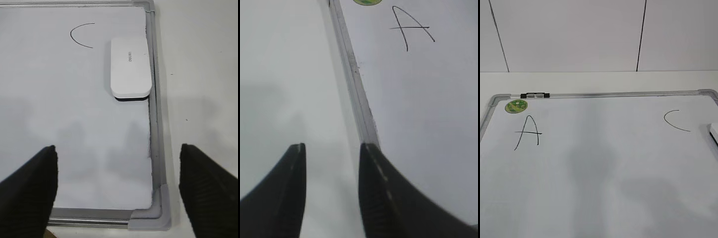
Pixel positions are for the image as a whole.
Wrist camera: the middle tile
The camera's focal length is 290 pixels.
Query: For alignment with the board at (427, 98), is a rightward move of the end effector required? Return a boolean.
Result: True
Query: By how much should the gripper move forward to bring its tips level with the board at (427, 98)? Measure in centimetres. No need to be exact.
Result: 28 centimetres
